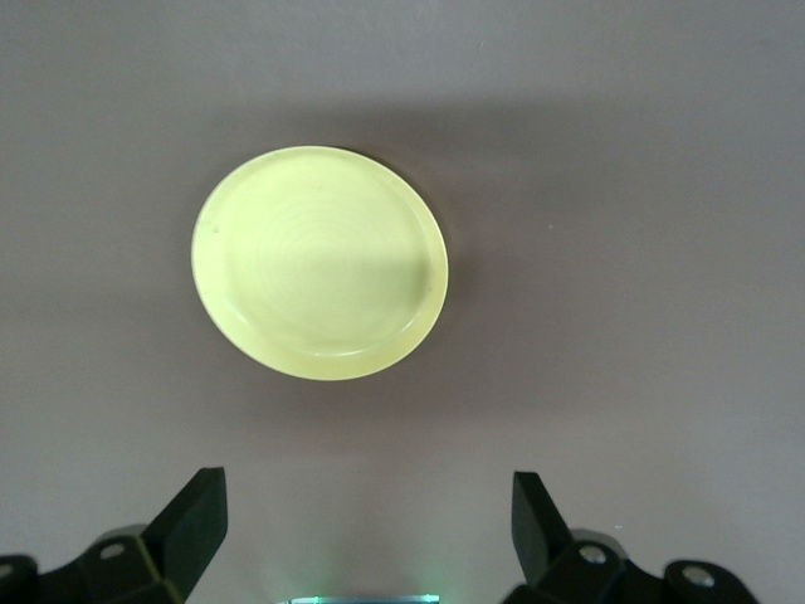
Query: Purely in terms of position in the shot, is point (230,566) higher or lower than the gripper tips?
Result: lower
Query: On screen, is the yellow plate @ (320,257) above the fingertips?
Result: yes
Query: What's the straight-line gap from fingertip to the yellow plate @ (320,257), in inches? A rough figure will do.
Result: 9
